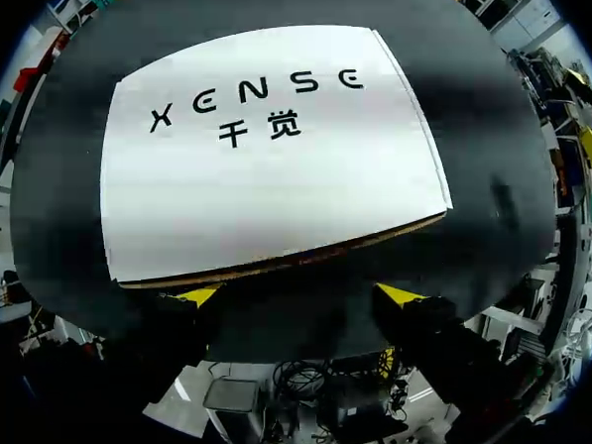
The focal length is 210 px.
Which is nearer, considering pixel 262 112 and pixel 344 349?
pixel 262 112

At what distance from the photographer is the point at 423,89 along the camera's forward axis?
0.452 ft

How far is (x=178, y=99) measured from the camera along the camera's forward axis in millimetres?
87

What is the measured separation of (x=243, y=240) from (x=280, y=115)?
60 millimetres

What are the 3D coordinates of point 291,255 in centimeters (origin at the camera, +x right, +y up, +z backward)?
(-0.2, -1.4, -9.0)

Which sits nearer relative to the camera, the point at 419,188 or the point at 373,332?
the point at 419,188

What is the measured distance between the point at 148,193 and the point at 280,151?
6.9 centimetres

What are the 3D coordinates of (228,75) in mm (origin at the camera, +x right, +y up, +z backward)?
(-37, 78, -89)

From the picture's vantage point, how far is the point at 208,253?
8.7 centimetres

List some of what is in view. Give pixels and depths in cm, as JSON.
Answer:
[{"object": "box", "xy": [271, 168], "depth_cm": 8.9}]

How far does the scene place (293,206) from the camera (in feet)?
0.293

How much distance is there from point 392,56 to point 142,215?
176mm

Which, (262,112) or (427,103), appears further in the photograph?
(427,103)

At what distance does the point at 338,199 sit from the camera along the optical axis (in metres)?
0.091

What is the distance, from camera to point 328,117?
0.091 m

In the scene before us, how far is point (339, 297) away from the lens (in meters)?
0.131

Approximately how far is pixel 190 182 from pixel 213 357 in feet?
0.418

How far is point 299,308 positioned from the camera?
129 millimetres
